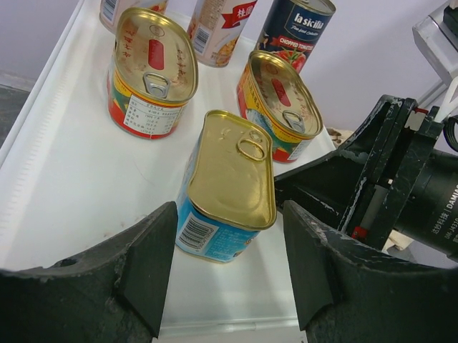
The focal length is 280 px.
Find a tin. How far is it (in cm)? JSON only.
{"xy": [226, 199], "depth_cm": 15.7}
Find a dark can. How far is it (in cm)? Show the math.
Pixel: (295, 25)
Edge pixels: (269, 12), (318, 38)
Size in pixels = √((318 - 269)² + (38 - 12)²) = 55 px
Physical size ≈ 6.8 cm
Distance from the camera = focal length × physical size / size in pixels = 280 × 6.8 / 55 = 34.6 cm
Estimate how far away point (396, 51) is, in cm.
67.5
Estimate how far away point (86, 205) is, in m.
0.172
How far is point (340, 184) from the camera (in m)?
0.187
